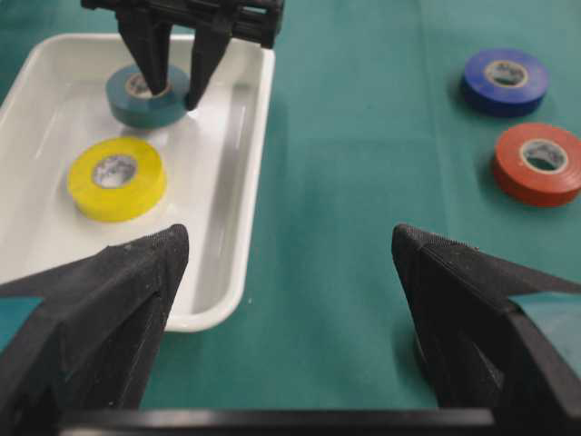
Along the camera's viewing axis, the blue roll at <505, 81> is 52.6 centimeters out.
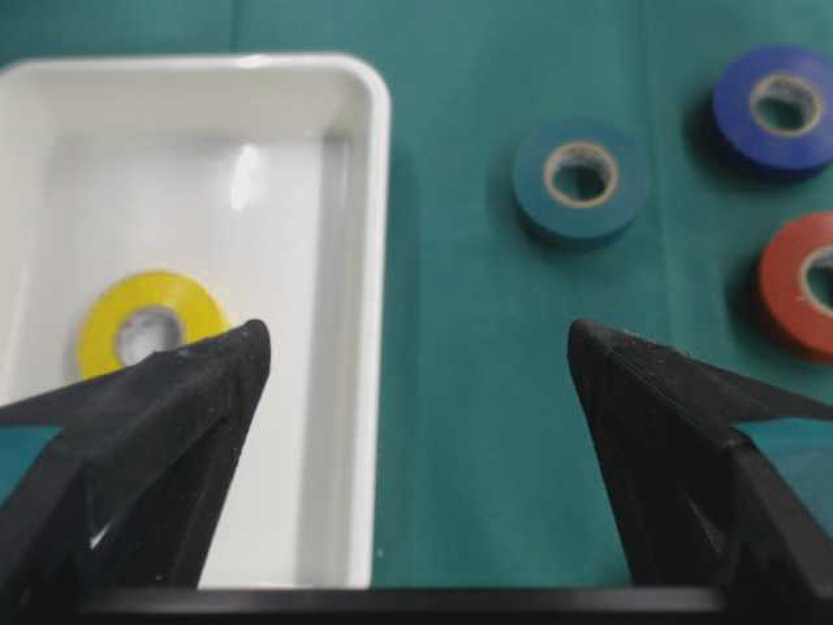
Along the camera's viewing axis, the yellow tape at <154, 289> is 42.6 centimeters out.
